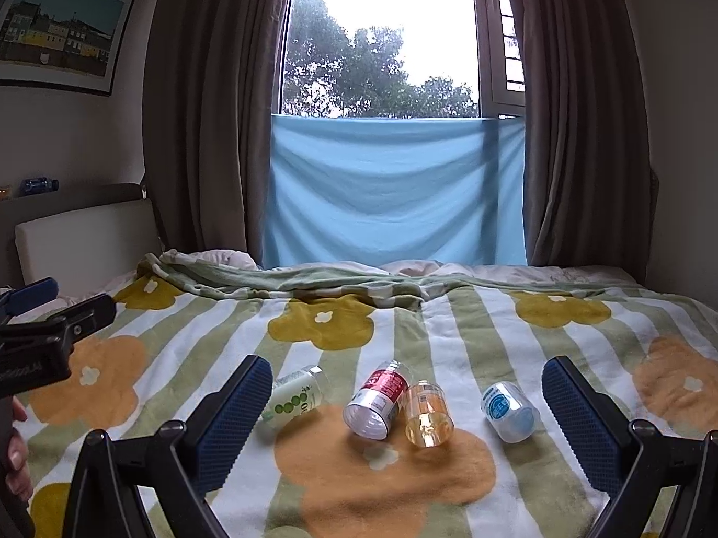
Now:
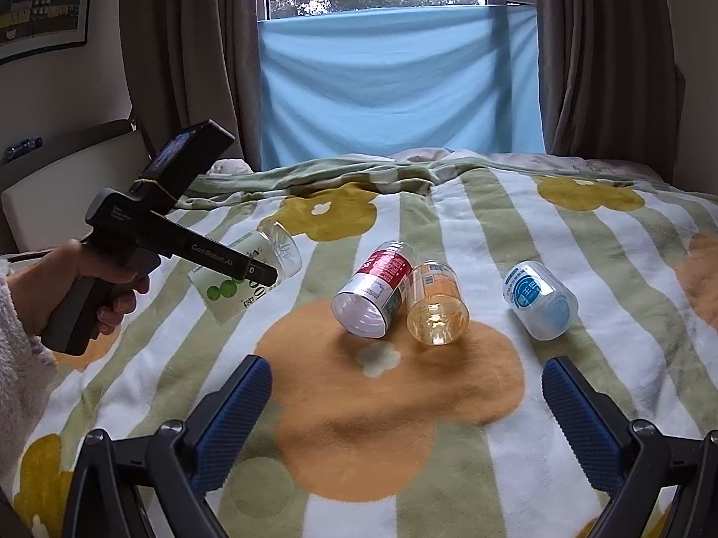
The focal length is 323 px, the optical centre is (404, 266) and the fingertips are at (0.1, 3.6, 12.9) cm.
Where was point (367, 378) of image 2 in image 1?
[373, 471]
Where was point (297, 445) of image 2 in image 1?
[319, 518]
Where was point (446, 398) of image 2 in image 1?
[435, 486]
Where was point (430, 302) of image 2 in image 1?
[422, 414]
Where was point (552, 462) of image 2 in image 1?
[516, 529]
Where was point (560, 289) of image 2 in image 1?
[527, 404]
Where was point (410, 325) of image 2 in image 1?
[408, 432]
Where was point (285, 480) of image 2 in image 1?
out of view
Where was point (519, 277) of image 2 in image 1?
[494, 395]
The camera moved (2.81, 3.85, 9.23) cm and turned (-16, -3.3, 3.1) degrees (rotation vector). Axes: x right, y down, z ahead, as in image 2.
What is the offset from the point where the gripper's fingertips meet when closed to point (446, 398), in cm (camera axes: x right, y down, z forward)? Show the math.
Match in image 1: (435, 486)
Lens distortion: too large to triangulate
Depth by eye ≈ 25.9 cm
Right of the camera ≈ 3.6 cm
Down from the camera ≈ 11.4 cm
Offset = (right, down, depth) − fingertips = (3.6, 11.4, 25.9) − (0.1, 3.6, 12.9) = (3.5, 7.8, 13.0) cm
If I closed now, would that point be between the fingertips? no
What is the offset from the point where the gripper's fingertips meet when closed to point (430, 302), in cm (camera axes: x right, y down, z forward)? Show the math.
Match in image 1: (422, 414)
Lens distortion: too large to triangulate
Depth by eye ≈ 29.3 cm
Right of the camera = (x − centre x) × depth ÷ focal length = (430 − 404) × 29.3 ÷ 323 = 2.4 cm
Down from the camera = (y − centre y) × depth ÷ focal length = (302 − 266) × 29.3 ÷ 323 = 3.3 cm
Offset = (right, down, depth) − fingertips = (2.4, 3.3, 29.3) − (0.1, 3.6, 12.9) = (2.3, -0.3, 16.4) cm
If I closed now, would that point be between the fingertips? no
